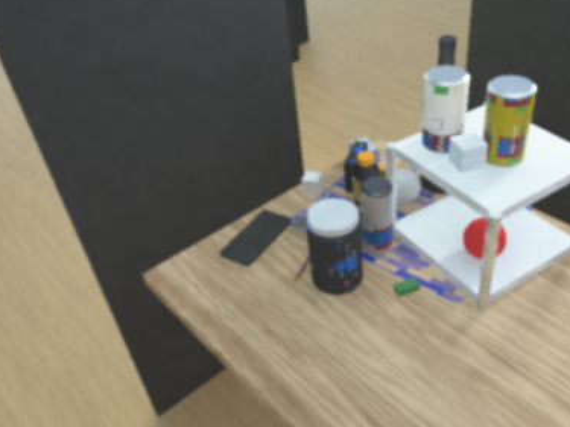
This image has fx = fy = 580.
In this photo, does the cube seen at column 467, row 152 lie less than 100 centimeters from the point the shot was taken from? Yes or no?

Yes.

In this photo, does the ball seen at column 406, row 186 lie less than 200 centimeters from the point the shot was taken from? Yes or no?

Yes.

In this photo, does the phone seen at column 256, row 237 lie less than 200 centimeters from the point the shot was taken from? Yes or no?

Yes.

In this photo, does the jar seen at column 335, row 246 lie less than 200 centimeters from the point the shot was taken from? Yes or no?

Yes.

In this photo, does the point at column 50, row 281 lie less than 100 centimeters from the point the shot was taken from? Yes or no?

No.

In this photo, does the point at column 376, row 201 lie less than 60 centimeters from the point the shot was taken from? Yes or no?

No.

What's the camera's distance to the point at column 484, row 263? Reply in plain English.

The camera sees the point at column 484, row 263 at a depth of 81.4 centimeters.

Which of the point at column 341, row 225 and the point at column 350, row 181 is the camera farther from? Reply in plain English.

Out of the point at column 341, row 225 and the point at column 350, row 181, the one further from the camera is the point at column 350, row 181.

